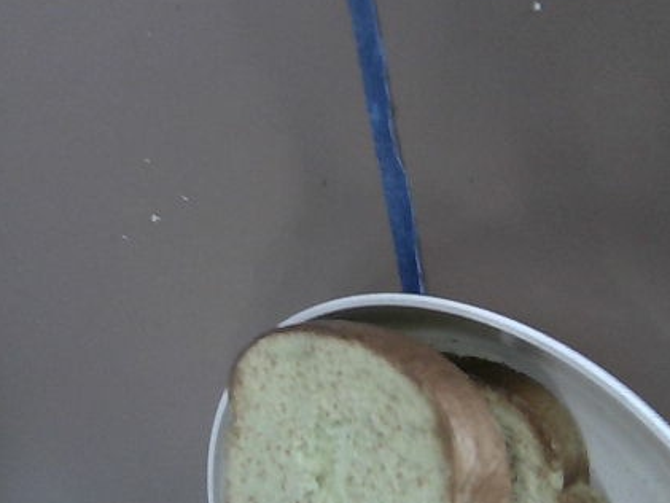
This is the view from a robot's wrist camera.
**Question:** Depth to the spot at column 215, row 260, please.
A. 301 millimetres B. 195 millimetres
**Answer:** A.

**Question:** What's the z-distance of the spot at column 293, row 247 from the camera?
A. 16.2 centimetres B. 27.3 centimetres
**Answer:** B.

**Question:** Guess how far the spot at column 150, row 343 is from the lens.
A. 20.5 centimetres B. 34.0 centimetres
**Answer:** B.

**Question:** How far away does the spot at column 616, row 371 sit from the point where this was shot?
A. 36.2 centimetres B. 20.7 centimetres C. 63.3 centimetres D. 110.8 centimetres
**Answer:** B.

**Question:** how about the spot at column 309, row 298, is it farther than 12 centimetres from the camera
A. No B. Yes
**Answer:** B.

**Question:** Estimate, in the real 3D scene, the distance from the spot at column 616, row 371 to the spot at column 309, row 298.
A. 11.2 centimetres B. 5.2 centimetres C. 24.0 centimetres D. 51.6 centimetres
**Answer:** A.

